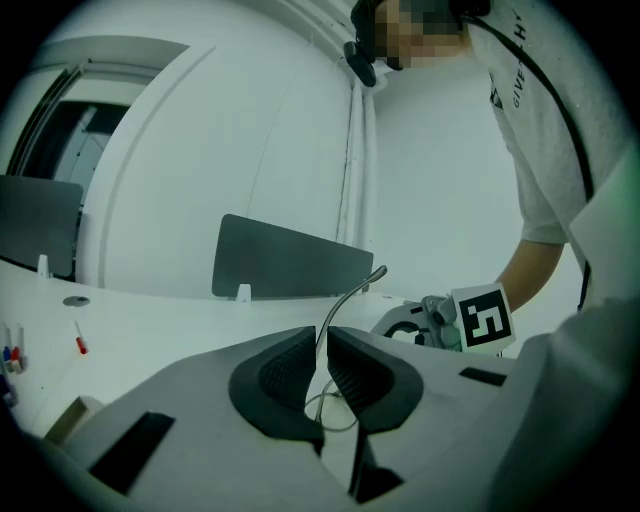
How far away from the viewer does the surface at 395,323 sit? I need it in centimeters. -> 18.3 centimeters
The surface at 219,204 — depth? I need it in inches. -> 18.5 inches
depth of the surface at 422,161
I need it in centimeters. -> 93.7 centimeters
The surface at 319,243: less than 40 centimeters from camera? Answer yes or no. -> no
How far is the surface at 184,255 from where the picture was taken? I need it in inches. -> 15.8 inches
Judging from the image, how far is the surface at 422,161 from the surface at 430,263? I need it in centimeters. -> 79.0 centimeters
